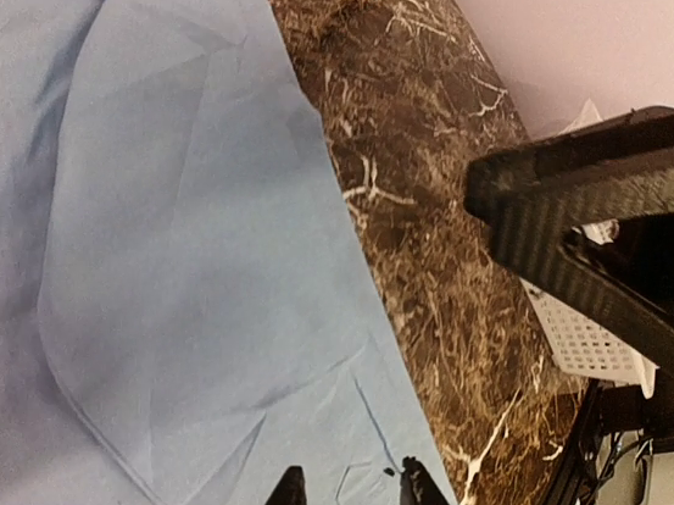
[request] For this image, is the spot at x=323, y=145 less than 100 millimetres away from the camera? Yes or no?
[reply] no
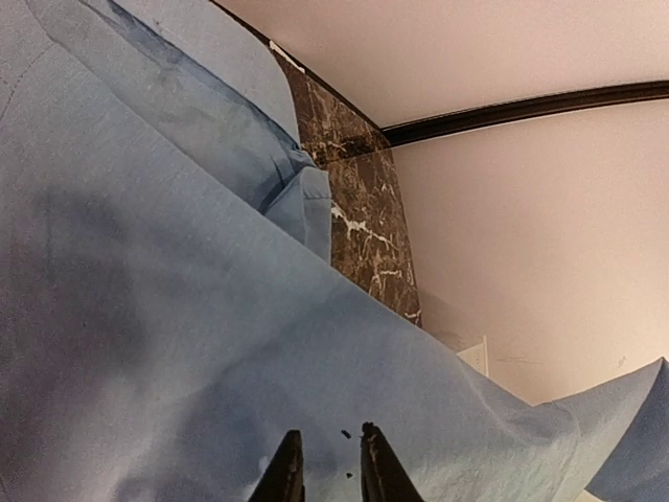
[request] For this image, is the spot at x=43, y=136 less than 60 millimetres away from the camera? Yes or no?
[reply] no
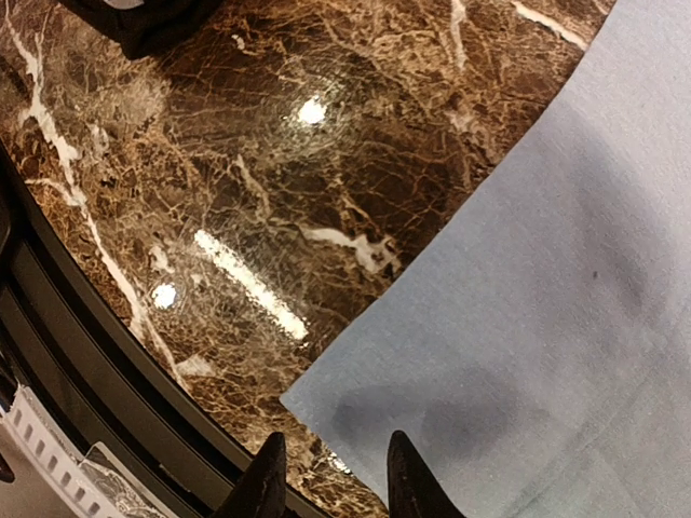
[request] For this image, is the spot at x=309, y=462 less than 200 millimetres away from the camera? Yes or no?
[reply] yes
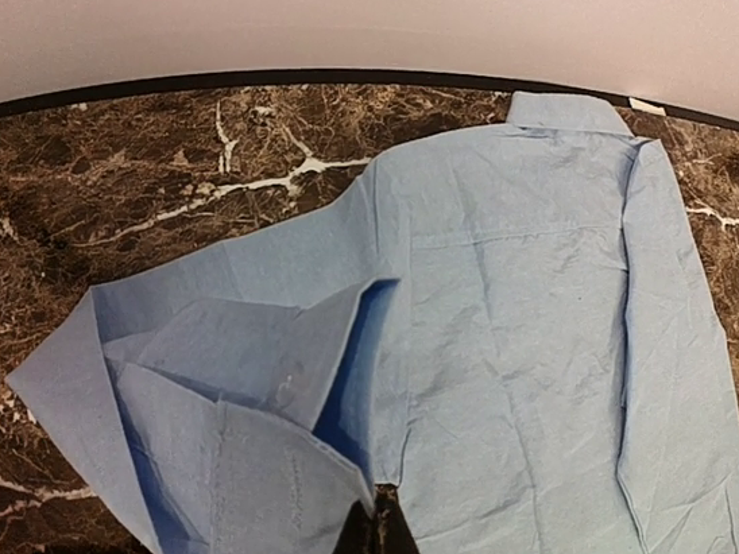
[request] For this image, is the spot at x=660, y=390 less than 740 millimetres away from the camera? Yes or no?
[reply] yes
